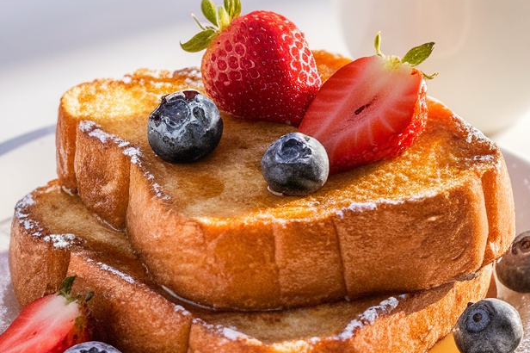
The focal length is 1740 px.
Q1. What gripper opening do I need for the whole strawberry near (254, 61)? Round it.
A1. 0.03 meters

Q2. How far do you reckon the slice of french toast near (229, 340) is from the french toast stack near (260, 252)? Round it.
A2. 0.03 meters

